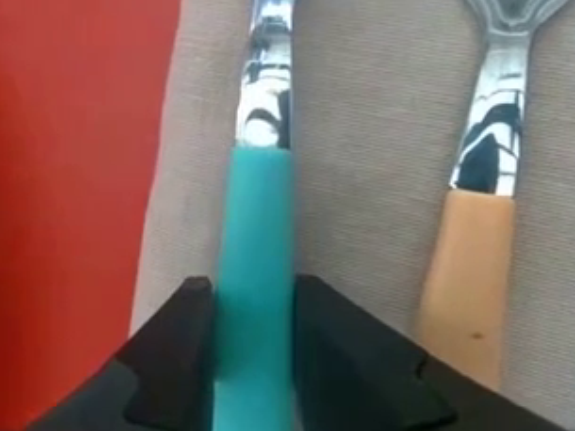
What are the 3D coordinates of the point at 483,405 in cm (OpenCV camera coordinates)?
(1.9, 1.9, 6.5)

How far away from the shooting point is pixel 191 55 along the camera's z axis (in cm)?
11.3

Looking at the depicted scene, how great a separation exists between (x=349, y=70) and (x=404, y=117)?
0.012 meters

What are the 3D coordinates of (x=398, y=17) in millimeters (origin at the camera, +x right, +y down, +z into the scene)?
(18, -33, 103)

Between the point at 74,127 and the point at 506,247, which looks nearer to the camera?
the point at 506,247

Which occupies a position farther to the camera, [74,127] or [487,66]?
[74,127]

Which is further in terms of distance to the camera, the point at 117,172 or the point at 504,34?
the point at 117,172

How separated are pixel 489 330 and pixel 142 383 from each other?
61 millimetres

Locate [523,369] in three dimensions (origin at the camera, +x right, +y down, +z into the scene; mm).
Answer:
(38, 25, 105)

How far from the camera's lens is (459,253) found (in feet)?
0.335

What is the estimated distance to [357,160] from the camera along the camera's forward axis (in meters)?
0.108

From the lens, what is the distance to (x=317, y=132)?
10.8 centimetres

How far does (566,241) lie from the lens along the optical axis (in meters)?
0.102

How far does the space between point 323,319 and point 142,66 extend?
6.3cm

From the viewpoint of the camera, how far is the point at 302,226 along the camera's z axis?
110 mm

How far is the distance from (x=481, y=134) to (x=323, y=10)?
0.033 meters

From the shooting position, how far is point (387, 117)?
4.17 inches

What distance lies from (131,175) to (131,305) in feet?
0.087

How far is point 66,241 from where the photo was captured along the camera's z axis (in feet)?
0.408

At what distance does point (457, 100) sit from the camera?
10.3 cm
